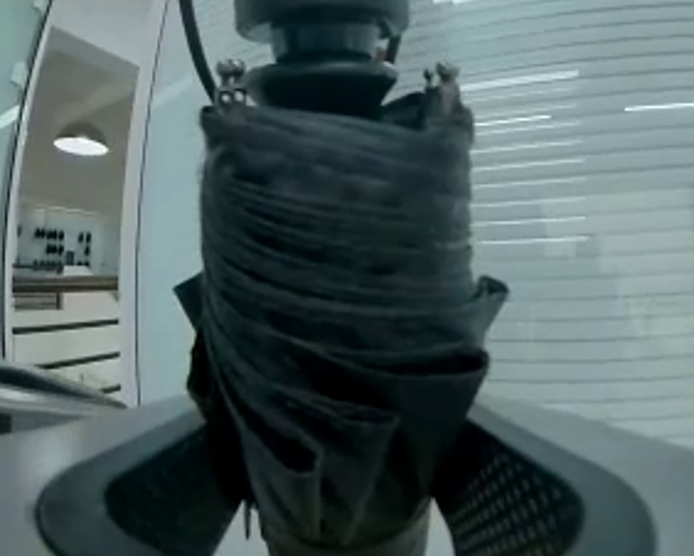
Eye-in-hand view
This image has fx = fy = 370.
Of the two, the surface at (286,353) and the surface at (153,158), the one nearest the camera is the surface at (286,353).
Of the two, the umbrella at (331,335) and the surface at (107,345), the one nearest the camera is the umbrella at (331,335).
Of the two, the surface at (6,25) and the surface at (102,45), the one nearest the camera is the surface at (6,25).
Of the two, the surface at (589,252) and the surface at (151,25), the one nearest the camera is the surface at (589,252).
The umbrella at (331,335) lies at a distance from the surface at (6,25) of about 180.3 cm.
